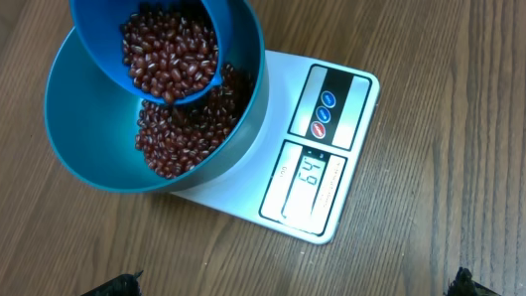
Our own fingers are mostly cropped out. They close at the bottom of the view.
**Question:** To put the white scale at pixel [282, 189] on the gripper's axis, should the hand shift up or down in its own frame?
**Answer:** You'd move down.

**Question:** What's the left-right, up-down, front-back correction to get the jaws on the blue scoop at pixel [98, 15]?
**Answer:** 13.7cm to the left, 7.7cm up and 17.3cm forward.

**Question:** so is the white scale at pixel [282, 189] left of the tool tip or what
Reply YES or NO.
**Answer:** YES

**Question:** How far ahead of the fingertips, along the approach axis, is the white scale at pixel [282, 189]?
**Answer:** 16.3cm more.

